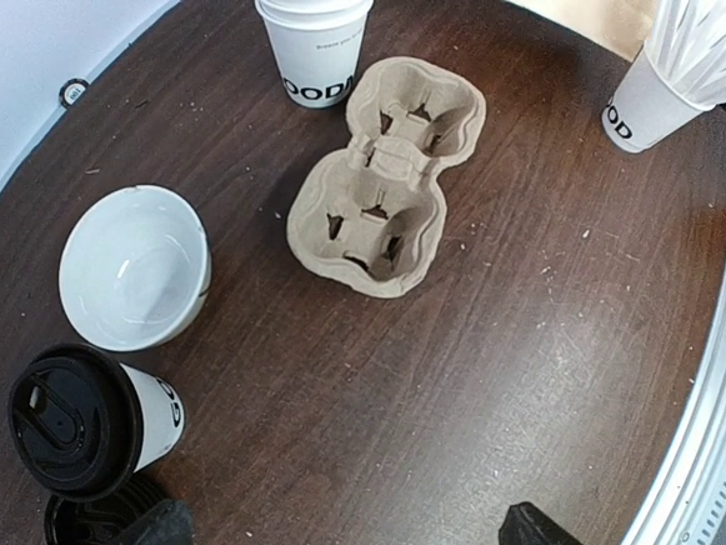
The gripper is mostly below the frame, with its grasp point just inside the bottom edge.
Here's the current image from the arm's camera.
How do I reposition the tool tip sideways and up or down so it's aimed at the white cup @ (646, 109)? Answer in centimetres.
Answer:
right: 27.8cm and up: 13.9cm
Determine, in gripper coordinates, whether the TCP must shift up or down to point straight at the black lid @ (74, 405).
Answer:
down
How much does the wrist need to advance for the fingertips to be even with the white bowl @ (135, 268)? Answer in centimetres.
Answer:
22.6cm
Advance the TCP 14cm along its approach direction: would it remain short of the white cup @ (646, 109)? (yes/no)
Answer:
yes
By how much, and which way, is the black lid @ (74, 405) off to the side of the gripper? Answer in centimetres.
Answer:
left: 14.1cm
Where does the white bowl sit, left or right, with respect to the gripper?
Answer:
left
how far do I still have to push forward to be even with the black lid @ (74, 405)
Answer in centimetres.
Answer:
8.3cm
